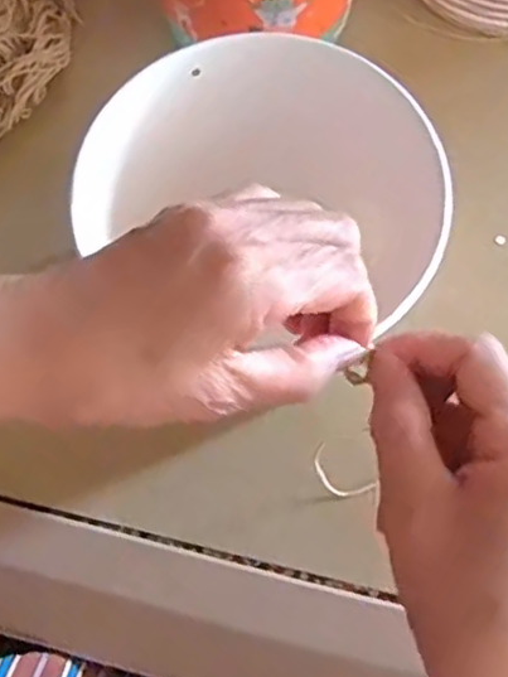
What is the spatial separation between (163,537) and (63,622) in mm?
66

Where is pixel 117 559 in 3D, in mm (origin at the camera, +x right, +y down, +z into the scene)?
(-71, 113, 422)

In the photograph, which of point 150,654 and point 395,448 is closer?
point 395,448

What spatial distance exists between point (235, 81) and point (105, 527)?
0.797 feet

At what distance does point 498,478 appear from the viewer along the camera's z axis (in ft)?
0.831

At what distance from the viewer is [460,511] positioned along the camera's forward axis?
10.09 inches

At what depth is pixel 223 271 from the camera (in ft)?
0.766

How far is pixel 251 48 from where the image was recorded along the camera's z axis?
35.9cm

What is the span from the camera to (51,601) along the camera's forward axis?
1.404 feet

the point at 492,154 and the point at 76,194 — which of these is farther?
the point at 492,154

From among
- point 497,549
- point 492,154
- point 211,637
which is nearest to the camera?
point 497,549

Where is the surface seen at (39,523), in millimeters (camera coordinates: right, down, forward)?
(-113, 96, 427)

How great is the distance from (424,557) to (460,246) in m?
0.253

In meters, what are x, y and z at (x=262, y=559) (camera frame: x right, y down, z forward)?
(0.005, 0.114, 0.423)

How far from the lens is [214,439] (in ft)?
1.429

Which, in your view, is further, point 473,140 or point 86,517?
point 473,140

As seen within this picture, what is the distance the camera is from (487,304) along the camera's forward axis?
1.519 ft

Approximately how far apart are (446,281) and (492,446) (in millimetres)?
220

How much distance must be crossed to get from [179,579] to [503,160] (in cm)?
31.8

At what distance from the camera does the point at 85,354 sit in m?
0.238

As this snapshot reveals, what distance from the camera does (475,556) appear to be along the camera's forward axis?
9.88 inches

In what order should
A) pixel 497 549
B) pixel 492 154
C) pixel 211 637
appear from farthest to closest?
pixel 492 154, pixel 211 637, pixel 497 549

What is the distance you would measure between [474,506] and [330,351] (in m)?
0.069
